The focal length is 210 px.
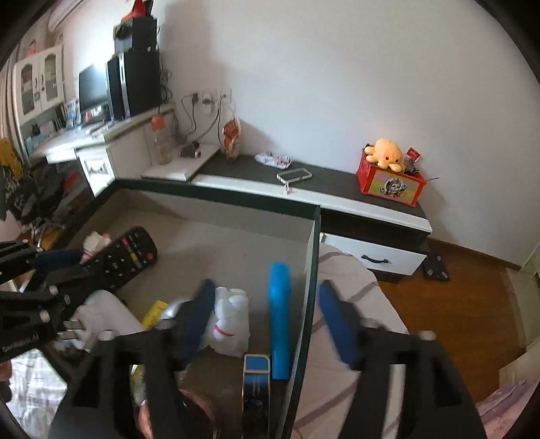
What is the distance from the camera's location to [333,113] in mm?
871

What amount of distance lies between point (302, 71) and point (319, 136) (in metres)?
0.354

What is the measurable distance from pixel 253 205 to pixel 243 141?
0.992m

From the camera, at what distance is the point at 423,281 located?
3.320ft

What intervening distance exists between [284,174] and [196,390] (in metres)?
0.948

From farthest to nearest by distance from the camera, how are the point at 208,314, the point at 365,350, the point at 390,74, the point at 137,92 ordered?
the point at 137,92, the point at 390,74, the point at 208,314, the point at 365,350

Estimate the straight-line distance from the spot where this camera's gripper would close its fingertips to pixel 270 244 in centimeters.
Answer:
10.6

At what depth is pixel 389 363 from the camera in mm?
51

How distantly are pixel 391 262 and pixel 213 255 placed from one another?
0.977 meters

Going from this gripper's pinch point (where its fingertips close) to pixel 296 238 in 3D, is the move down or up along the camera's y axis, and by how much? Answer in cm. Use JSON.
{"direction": "up", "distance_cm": 2.8}

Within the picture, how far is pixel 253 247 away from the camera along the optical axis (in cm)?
22.8

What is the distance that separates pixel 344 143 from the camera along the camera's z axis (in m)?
0.958

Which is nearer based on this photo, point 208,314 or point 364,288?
point 208,314

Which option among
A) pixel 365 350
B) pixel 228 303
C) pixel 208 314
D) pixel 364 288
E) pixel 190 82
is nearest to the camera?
pixel 365 350

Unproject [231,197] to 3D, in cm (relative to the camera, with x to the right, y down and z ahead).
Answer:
(-3.6, -3.6, 21.7)

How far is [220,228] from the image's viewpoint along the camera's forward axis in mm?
243

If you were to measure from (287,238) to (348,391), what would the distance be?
0.563 feet

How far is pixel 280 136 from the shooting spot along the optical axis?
101.8 cm

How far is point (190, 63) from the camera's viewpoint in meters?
0.796

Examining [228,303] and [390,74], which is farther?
[390,74]

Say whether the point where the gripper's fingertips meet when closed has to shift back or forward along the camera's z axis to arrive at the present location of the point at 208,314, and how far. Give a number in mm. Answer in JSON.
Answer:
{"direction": "back", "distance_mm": 31}

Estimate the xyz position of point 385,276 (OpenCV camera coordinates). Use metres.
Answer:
(0.660, 0.249, 0.987)

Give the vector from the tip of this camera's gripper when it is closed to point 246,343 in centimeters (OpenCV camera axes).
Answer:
(-1.5, 4.2, 0.2)

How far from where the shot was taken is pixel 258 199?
0.211m

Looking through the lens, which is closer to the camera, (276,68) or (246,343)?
(246,343)

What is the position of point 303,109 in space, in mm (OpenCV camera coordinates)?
(187, -601, 896)

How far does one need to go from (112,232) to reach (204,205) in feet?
0.460
